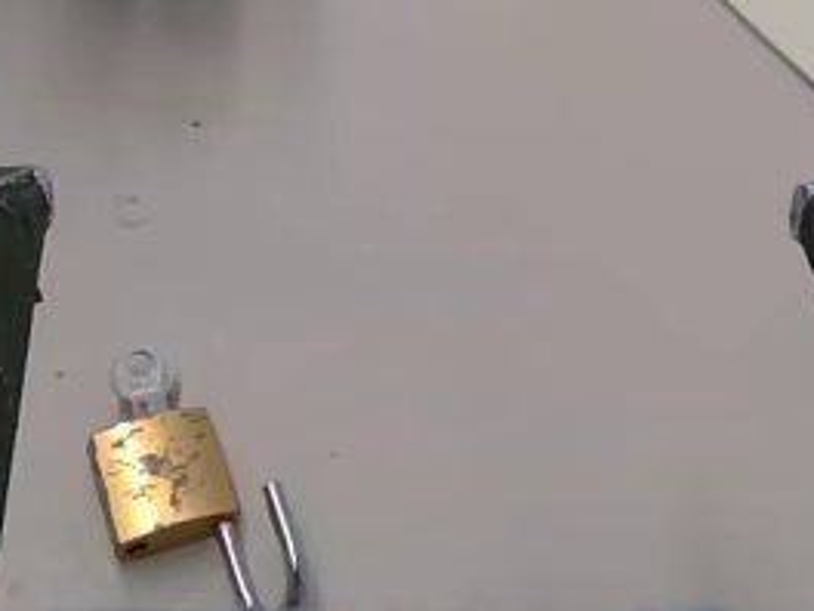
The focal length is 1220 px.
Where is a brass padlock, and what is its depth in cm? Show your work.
Pixel: (158, 461)
Endpoints: (129, 556), (226, 465)
Size in pixels = √((226 − 129)² + (556 − 465)²) = 133 px
Physical size ≈ 2.3 cm
Depth = focal length × physical size ÷ size in pixels = 1220 × 2.3 ÷ 133 = 21.1 cm
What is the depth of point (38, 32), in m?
0.29
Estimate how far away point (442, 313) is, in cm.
25.8
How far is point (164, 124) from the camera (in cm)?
28.1
